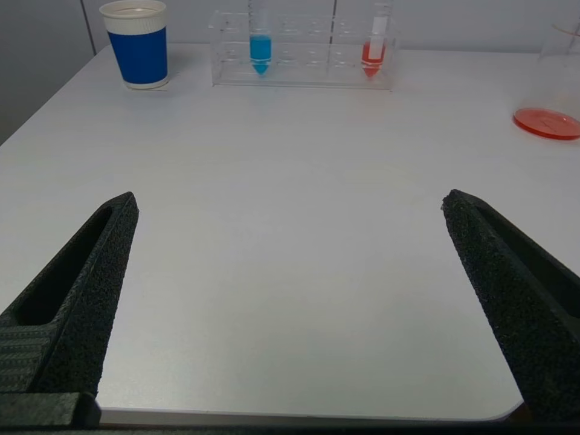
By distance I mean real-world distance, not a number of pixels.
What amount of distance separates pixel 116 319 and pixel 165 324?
0.102 feet

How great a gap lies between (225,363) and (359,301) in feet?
0.319

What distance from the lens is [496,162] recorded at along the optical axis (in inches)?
15.88

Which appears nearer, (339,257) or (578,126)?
(339,257)

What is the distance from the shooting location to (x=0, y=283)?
0.257m

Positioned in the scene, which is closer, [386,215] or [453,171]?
[386,215]

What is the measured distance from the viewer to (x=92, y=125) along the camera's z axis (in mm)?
423

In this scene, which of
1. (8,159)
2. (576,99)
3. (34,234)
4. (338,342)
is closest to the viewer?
(338,342)

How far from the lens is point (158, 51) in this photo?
0.473 metres

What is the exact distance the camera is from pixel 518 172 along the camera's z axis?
15.43 inches

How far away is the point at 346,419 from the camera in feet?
0.685

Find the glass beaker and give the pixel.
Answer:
(577, 73)

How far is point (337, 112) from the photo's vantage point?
18.48 inches

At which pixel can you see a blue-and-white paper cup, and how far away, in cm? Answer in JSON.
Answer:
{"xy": [140, 42], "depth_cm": 45.0}

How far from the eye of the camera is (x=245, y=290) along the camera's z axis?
0.265 metres

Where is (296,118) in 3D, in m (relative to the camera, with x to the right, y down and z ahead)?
(0.006, -0.115, 0.455)

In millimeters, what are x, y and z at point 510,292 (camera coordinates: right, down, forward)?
(50, 17, 92)

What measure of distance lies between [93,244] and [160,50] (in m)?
0.452

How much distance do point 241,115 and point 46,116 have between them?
0.229 metres
